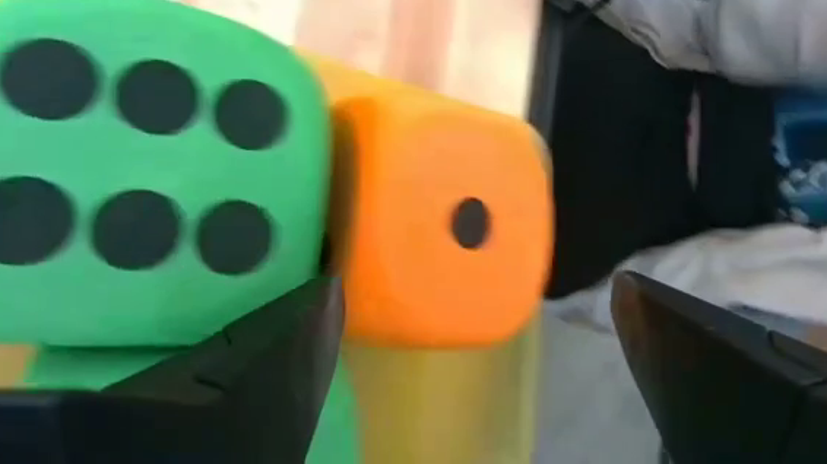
In a depth map coloured red for near and blue for far, would the orange-red die located at (x=441, y=231) be bluer than the green die located at (x=136, y=178)? Answer in JSON.
=> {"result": "yes"}
A crop window is centered on the green die located at (x=136, y=178). To re-center it on the orange-red die located at (x=441, y=231), which way should it slide, left or right? Answer in JSON.
=> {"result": "right"}
Nudging the green die located at (x=136, y=178) sideways with fingers on its right side in the camera's view: away from the gripper or toward the gripper? Answer in JSON.
=> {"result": "away from the gripper"}
If the camera focused exactly on the green die located at (x=136, y=178), would the orange-red die located at (x=441, y=231) be blurred because it lies behind the focus or in front of the focus? Answer in JSON.
=> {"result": "behind the focus"}
